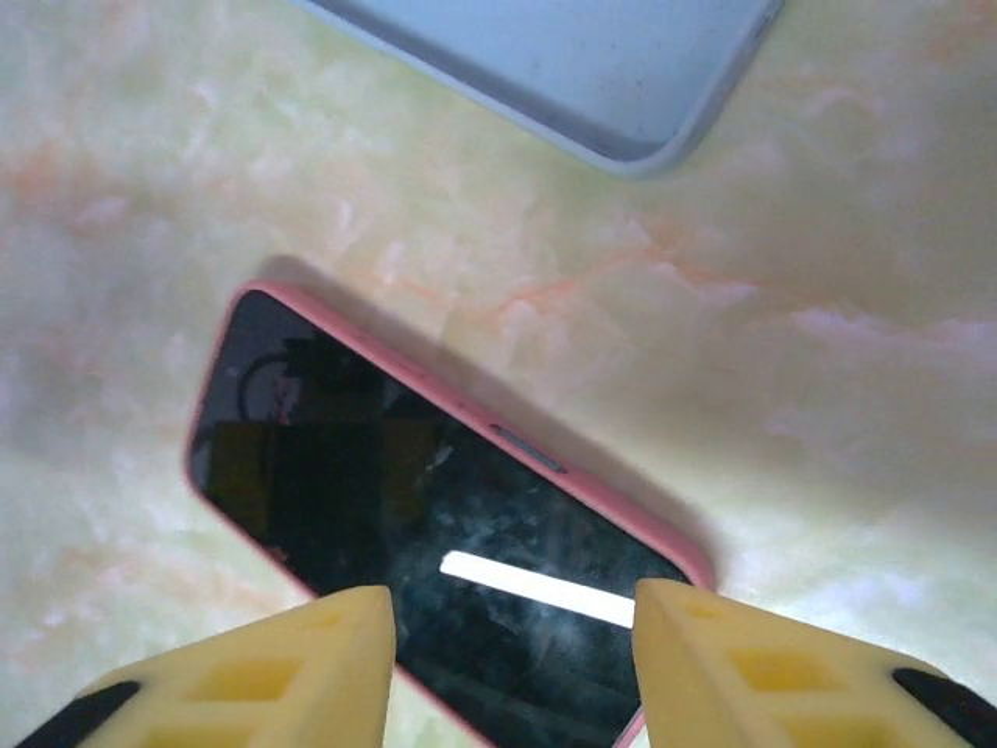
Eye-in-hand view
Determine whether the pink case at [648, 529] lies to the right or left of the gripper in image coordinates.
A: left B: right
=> B
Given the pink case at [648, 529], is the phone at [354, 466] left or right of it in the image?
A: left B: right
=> A
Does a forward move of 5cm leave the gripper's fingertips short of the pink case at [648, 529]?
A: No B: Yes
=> A
